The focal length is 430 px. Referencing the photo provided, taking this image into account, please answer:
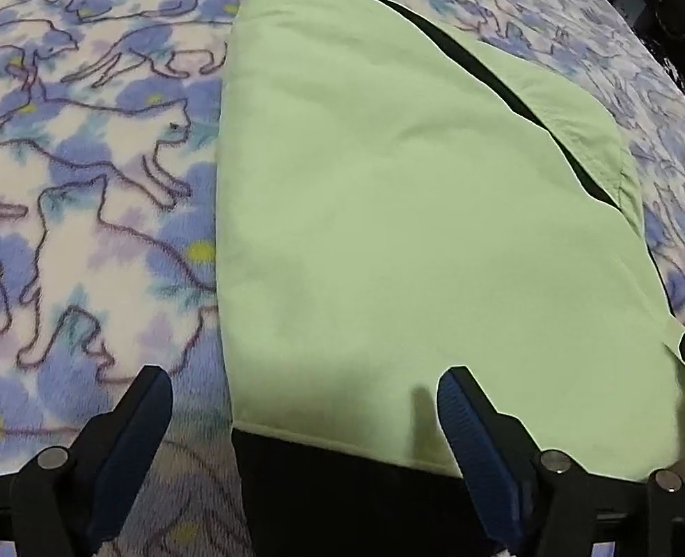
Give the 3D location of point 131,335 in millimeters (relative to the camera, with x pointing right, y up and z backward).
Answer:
(-87, -24, -162)

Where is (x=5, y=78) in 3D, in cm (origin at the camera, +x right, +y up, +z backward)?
(-22.8, 13.7, -20.2)

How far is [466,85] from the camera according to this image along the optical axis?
0.740 ft

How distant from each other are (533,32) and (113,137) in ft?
1.465

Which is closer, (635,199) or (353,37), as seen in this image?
(353,37)

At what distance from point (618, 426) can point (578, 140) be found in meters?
0.199

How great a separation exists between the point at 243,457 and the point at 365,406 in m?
0.041

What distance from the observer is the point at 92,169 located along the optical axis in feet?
0.630

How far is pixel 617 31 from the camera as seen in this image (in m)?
0.506

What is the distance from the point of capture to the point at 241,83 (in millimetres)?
185

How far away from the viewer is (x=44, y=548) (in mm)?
44

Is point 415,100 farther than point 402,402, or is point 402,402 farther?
point 415,100

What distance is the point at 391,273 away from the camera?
15.5 centimetres

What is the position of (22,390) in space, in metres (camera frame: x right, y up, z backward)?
(-0.129, -0.048, -0.135)

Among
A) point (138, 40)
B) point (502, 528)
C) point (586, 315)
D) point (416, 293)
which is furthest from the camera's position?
point (138, 40)

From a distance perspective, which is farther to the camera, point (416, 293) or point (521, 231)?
point (521, 231)

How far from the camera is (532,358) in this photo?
0.161 meters

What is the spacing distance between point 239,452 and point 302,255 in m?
0.071

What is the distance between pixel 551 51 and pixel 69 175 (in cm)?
47.3

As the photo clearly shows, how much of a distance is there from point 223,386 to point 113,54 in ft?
0.765

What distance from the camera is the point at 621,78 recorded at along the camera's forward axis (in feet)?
1.383

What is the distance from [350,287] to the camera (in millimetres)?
148

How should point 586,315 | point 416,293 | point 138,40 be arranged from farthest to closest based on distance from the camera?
point 138,40 → point 586,315 → point 416,293
